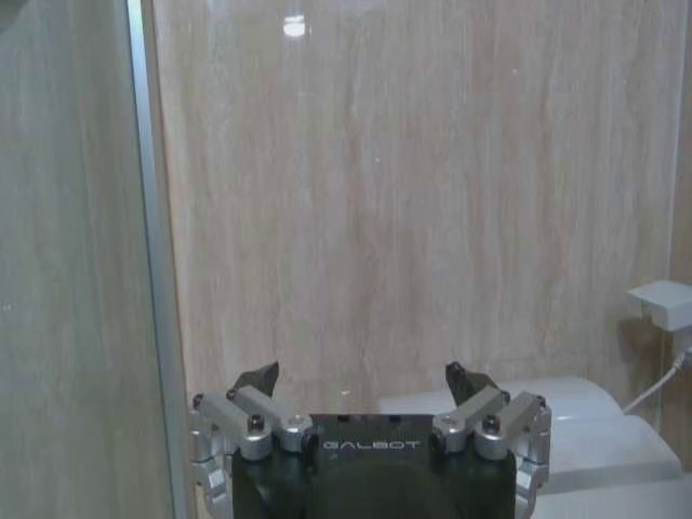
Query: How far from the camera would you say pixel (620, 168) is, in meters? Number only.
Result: 0.751
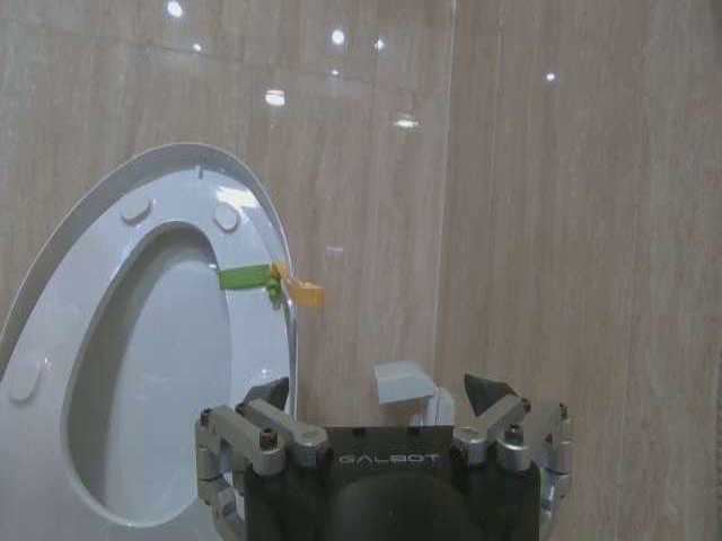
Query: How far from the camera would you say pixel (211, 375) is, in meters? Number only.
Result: 0.538
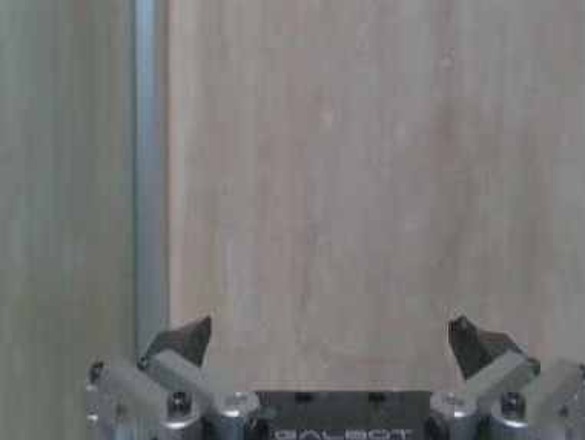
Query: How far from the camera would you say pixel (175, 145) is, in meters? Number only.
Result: 0.695
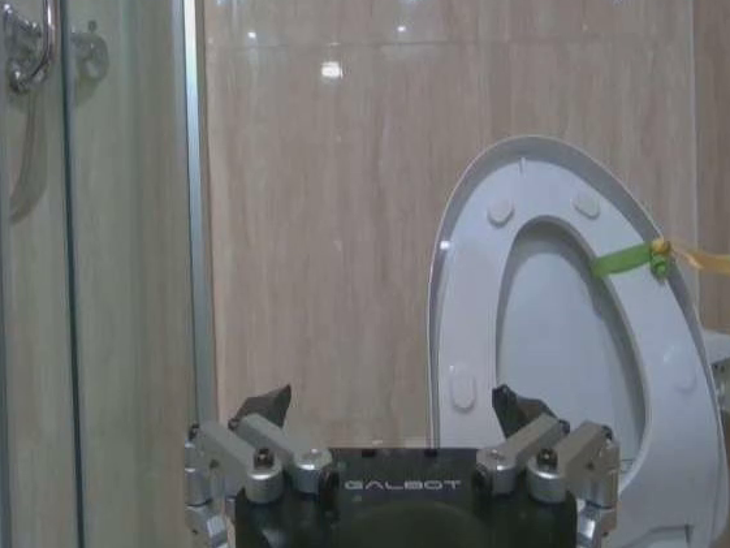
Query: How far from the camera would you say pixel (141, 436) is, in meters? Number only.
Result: 0.757
